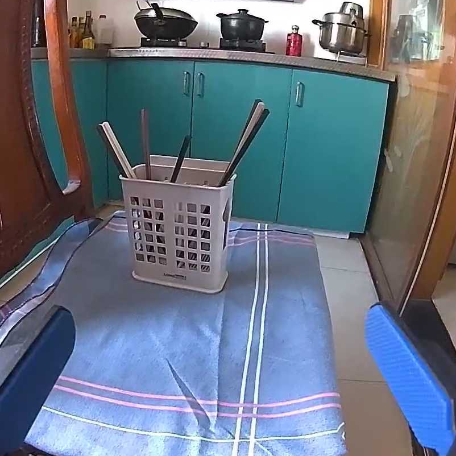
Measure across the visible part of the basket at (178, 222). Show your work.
True size ≈ 13.5 cm
Edges: (127, 219), (227, 228)
Apparent size = √((227 - 127)² + (228 - 219)²) = 100 px
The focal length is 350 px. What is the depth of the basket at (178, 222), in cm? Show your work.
Depth = focal length · true size / apparent size = 350 · 13.5 / 100 = 47.2 cm
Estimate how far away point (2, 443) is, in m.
0.06
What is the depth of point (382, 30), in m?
1.50
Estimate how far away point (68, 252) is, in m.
0.51
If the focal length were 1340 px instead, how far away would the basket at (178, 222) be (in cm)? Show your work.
Depth = focal length · true size / apparent size = 1340 · 13.5 / 100 = 180.9 cm
